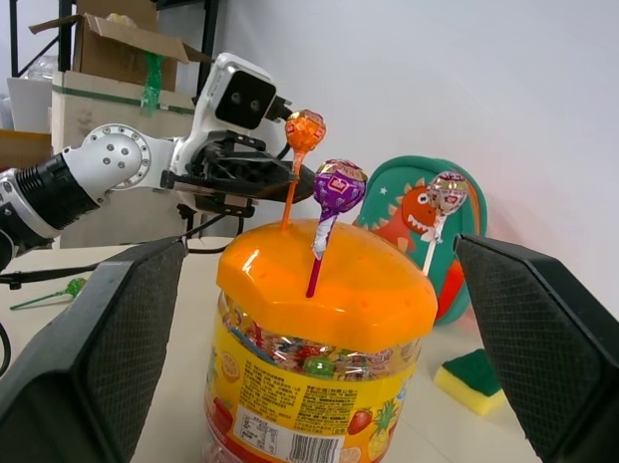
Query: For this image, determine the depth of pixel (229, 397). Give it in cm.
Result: ~24.9 cm
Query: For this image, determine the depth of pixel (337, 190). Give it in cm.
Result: ~19.0 cm
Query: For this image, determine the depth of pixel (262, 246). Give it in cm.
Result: ~24.7 cm
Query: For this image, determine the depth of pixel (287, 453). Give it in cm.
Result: ~23.6 cm
